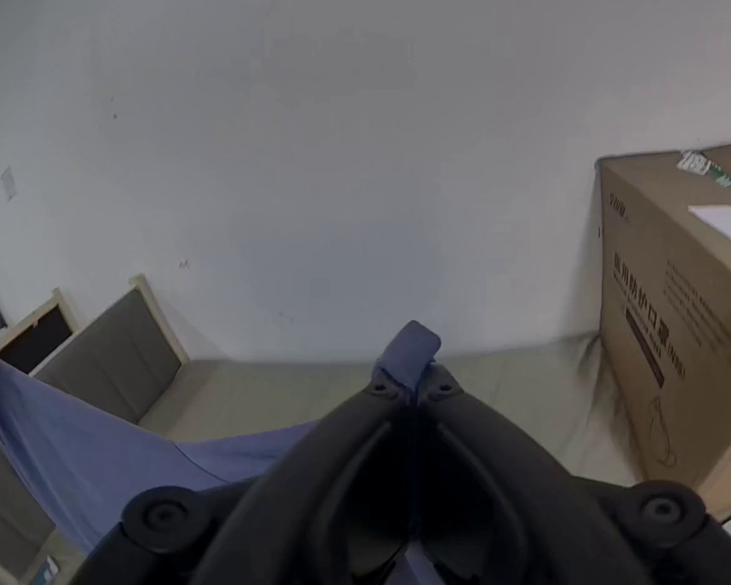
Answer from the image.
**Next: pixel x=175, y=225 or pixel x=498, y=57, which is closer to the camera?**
pixel x=498, y=57

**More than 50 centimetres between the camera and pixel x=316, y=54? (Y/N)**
Y.

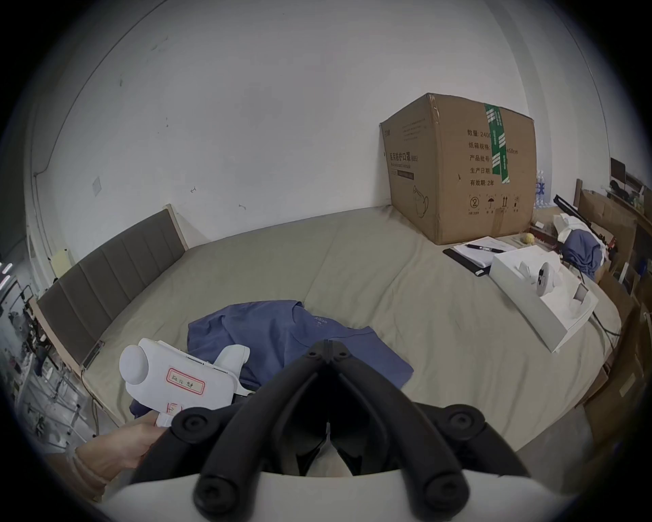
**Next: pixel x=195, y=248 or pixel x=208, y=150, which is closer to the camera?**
pixel x=208, y=150

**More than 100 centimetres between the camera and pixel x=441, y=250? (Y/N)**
N.

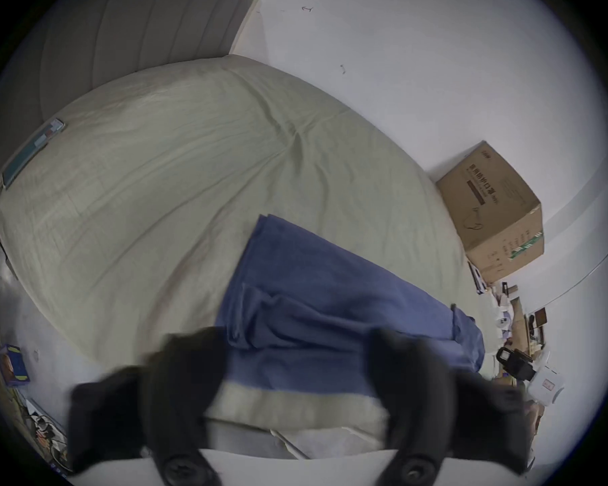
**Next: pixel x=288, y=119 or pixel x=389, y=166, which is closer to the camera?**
pixel x=288, y=119

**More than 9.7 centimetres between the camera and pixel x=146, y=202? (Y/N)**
Y.

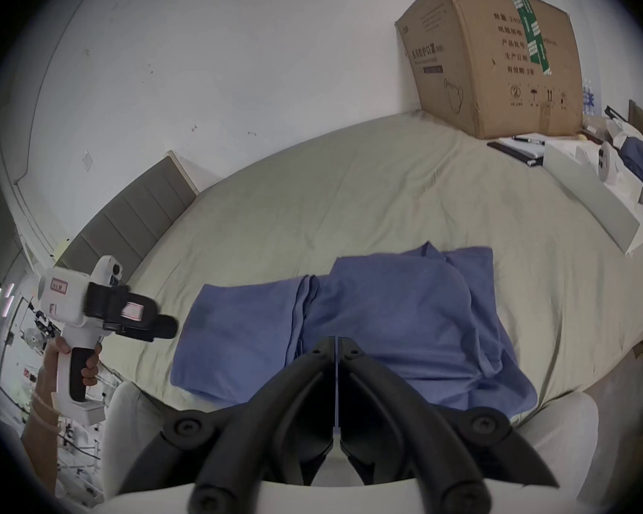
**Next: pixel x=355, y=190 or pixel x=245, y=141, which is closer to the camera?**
pixel x=355, y=190

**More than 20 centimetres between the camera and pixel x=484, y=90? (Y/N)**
Y.

